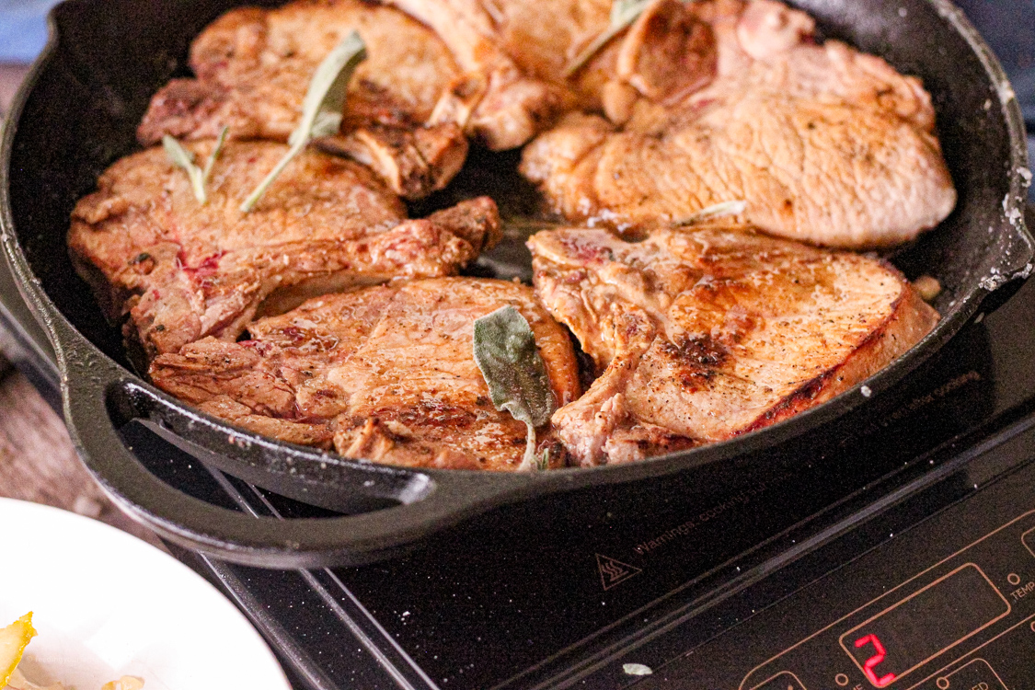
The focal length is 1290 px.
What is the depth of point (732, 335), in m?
0.41
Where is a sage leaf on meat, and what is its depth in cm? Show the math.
Position in the image: (317, 106)
Endpoints: (247, 211), (359, 38)
Apparent size = √((359 - 247)² + (211 - 38)²) = 206 px
Real size ≈ 7.7 cm
Depth = focal length × real size / apparent size = 1290 × 7.7 / 206 = 48.2 cm
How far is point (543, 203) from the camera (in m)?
0.51
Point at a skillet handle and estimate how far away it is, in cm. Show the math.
Position in the image: (240, 528)
Endpoints: (71, 432), (501, 503)
Apparent size = √((501 - 71)² + (503 - 432)²) = 436 px
Real size ≈ 11.3 cm
Depth = focal length × real size / apparent size = 1290 × 11.3 / 436 = 33.4 cm
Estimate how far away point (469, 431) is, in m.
0.39
